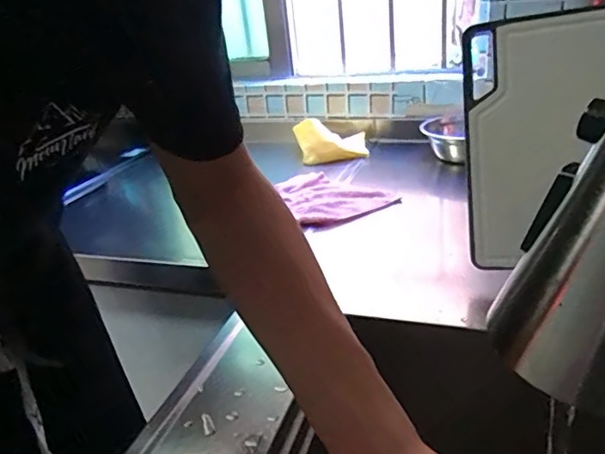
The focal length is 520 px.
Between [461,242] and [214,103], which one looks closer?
[214,103]

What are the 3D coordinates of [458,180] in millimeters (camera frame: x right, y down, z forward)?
(306, -90, 1000)

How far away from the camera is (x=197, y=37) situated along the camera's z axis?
0.35m

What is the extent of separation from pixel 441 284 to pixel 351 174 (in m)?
0.56

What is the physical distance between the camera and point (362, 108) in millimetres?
1141

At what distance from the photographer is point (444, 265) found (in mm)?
1416

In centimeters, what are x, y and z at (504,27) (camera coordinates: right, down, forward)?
(19.8, -19.6, 49.9)

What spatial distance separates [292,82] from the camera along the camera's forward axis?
1170mm

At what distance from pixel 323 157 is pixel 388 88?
226 mm

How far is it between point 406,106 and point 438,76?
87mm

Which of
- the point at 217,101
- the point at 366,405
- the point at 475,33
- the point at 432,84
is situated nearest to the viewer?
the point at 366,405

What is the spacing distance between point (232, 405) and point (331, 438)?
137 millimetres

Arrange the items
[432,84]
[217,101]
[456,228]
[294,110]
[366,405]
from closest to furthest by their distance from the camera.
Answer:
[366,405]
[217,101]
[432,84]
[294,110]
[456,228]

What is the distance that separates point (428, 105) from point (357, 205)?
0.37m

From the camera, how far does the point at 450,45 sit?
3.830 feet

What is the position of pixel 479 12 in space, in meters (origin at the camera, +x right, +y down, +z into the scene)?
(0.365, -0.443, 1.053)

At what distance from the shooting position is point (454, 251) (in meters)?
1.39

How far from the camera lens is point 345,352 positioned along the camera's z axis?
0.35 m

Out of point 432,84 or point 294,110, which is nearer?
point 432,84

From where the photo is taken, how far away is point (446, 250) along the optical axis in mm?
1395

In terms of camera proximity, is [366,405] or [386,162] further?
[386,162]

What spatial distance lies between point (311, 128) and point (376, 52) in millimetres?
359

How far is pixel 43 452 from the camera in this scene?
51.5 cm
